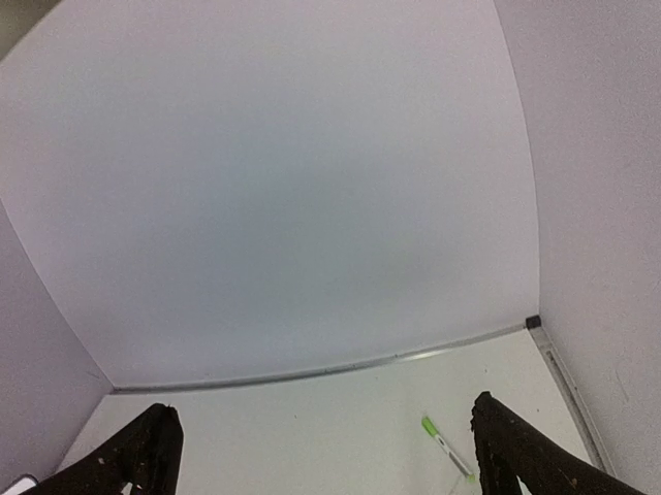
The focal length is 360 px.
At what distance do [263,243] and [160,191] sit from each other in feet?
0.690

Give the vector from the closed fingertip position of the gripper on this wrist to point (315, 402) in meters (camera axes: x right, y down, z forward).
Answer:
(-0.016, 0.238, 0.539)

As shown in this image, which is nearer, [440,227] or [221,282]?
[440,227]

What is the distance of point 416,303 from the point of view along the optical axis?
0.636 metres

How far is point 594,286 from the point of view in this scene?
1.232 ft

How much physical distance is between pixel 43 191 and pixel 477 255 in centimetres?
89.0

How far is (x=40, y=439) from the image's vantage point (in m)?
0.608

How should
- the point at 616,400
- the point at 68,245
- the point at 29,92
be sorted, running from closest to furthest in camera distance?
1. the point at 616,400
2. the point at 29,92
3. the point at 68,245

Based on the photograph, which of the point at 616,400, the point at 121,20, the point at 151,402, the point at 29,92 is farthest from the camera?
the point at 151,402

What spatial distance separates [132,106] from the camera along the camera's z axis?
51.5 centimetres

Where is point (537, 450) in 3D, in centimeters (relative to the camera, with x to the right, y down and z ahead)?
(4.9, 4.6, 6.3)

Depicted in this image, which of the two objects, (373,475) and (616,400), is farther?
(373,475)

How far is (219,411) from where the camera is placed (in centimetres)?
68.3

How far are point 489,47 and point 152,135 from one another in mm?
556

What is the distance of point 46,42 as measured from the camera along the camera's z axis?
1.504 ft

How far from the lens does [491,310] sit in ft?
2.068

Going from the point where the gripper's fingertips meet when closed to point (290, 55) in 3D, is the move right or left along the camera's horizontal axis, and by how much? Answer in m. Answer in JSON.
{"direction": "left", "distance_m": 0.049}

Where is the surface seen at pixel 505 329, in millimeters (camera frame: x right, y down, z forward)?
(362, 158, 631)

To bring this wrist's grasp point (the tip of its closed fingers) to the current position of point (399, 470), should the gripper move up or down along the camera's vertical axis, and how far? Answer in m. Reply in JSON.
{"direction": "down", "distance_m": 0.274}

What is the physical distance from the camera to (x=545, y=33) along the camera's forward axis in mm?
312

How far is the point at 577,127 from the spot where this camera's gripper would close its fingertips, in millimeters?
426

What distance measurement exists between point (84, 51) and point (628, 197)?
0.821 m

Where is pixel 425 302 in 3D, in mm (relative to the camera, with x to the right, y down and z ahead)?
(189, 97, 634)

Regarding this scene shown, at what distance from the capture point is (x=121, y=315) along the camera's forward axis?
732mm

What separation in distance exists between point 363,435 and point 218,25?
68.9cm

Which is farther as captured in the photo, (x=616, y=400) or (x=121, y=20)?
(x=121, y=20)

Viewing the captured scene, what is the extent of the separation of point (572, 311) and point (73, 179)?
3.062 feet
